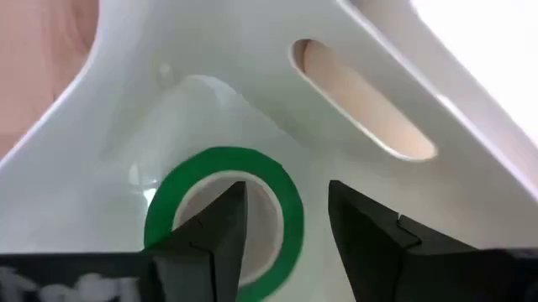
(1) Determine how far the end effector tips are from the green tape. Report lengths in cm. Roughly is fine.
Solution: 4 cm
